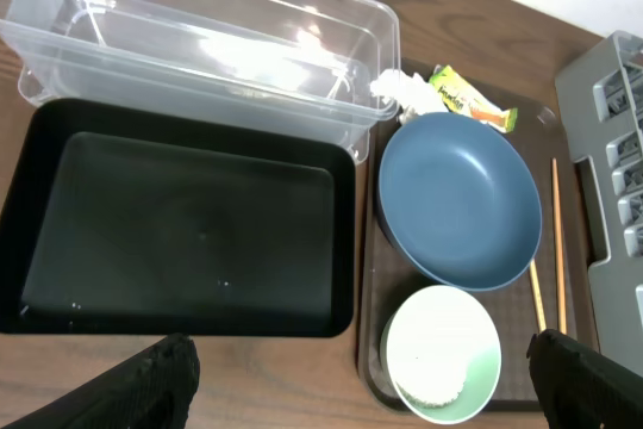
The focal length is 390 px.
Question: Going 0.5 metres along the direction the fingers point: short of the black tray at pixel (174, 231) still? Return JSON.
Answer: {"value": false}

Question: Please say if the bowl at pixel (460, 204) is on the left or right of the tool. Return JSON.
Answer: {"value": "right"}

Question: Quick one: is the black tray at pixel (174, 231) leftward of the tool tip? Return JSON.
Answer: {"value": true}

